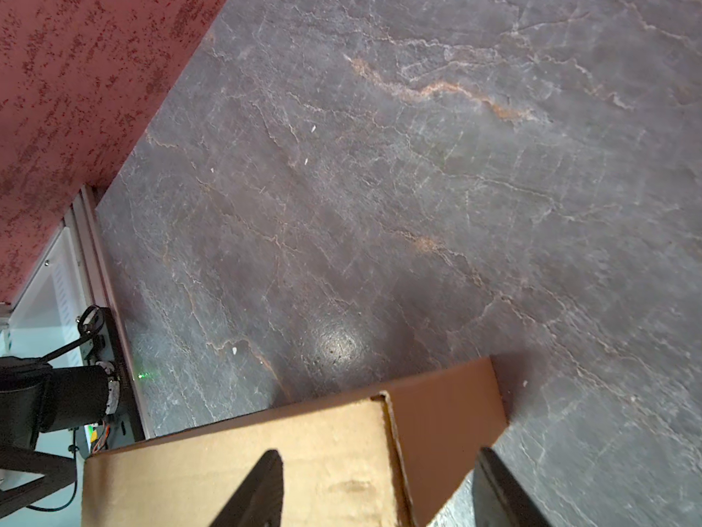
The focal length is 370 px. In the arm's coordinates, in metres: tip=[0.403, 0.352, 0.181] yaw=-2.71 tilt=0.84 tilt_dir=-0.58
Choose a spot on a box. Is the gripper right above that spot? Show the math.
Box: pixel (335, 490)
Spot straight below the gripper: (425, 441)
Gap right in the image ≈ -0.025 m
Gap up in the image ≈ -0.014 m
Image right, in the arm's axes = (cos(yaw), sin(yaw)) = (cos(-2.71), sin(-2.71)) = (-0.908, -0.418)
Image up, in the arm's axes = (-sin(yaw), cos(yaw)) = (0.418, -0.908)
Move = gap right × image right + gap up × image up = -0.025 × (-0.908, -0.418) + (-0.014) × (0.418, -0.908) = (0.017, 0.023) m
Goal = tip + move = (0.403, 0.352) + (0.017, 0.023) = (0.420, 0.375) m
Length of the move = √(0.017² + 0.023²) = 0.029 m
Lined up (within 0.02 m)? 0.029 ≥ 0.02, so no
